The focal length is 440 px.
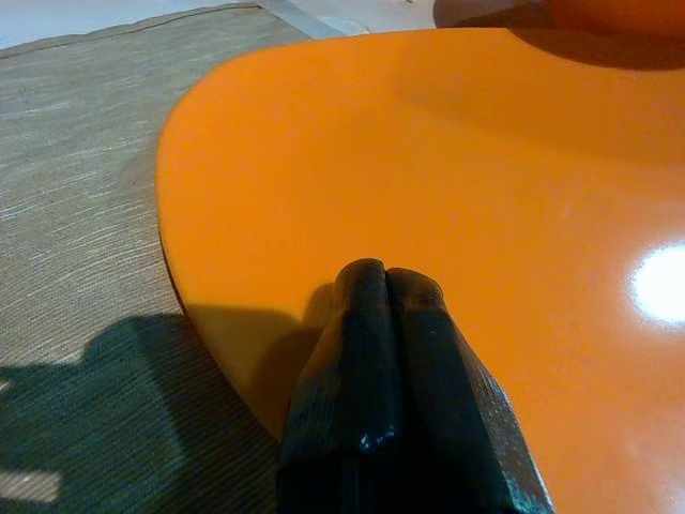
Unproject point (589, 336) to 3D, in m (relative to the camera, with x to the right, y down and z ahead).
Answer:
(0.064, 0.021, 0.113)

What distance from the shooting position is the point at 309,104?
17.5 centimetres

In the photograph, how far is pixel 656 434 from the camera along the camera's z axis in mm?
95

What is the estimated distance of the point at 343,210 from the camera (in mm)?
139

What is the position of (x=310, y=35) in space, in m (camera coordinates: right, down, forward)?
(-0.020, -0.121, 0.235)

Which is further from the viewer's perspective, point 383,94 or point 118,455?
point 383,94

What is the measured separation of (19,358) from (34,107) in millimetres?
122

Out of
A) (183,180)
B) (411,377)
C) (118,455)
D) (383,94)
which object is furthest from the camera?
(383,94)

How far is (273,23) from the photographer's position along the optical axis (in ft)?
0.805

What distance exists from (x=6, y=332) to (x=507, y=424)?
0.119 metres

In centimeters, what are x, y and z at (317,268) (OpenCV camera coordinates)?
(-0.8, 0.3, 12.3)

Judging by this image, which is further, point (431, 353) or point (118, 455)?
point (118, 455)

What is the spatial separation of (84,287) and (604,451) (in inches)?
5.28

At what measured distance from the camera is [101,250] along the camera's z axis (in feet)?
0.412

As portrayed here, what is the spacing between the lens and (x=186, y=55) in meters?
0.213

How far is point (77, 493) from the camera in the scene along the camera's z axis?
0.087m

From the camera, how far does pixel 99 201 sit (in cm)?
13.9

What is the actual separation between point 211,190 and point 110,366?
0.206ft

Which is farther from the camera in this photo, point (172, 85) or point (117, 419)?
point (172, 85)

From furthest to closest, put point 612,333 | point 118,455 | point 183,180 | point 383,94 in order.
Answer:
point 383,94
point 183,180
point 612,333
point 118,455

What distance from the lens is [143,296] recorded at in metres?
0.116

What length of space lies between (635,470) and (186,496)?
0.093m

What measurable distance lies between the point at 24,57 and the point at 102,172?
0.110m
